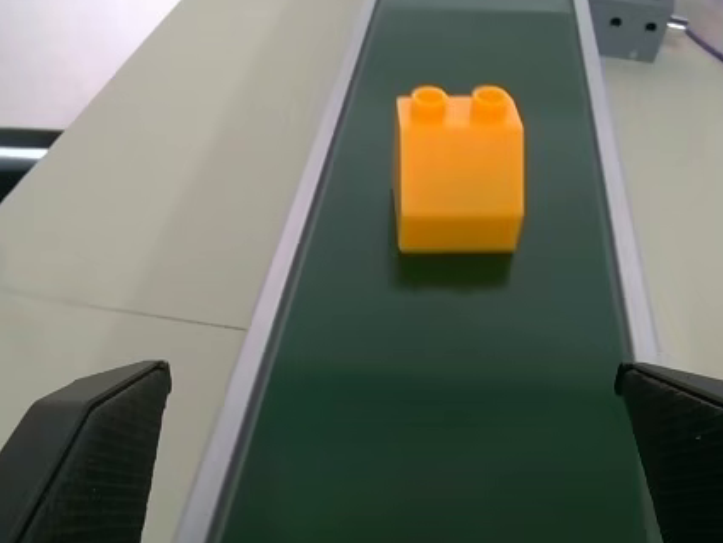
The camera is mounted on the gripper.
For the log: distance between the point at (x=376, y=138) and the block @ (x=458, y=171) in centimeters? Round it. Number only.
5

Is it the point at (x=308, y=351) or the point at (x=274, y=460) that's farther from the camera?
point at (x=308, y=351)

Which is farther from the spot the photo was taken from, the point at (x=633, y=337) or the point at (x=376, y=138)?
point at (x=376, y=138)

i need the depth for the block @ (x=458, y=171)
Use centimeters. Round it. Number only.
17

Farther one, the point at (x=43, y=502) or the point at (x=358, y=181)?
point at (x=358, y=181)

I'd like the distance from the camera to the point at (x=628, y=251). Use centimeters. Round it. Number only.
17

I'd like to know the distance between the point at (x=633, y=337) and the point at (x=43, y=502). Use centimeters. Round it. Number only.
13

